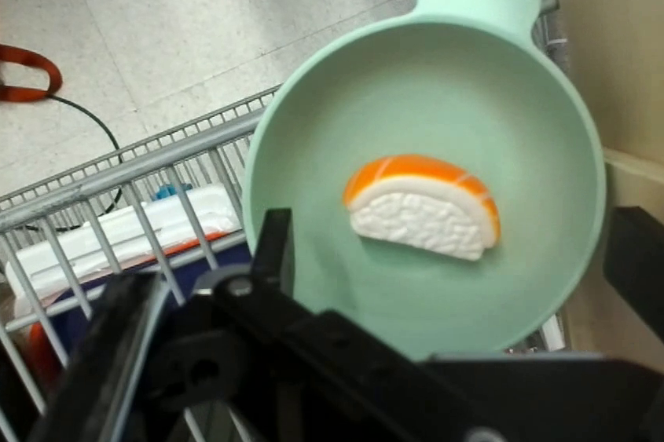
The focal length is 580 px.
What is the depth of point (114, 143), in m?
0.945
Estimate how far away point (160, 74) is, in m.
0.928
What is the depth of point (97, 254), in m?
0.660
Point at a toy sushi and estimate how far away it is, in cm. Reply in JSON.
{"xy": [424, 229], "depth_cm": 21.2}
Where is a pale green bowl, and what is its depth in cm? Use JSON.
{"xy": [429, 81], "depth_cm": 19.9}
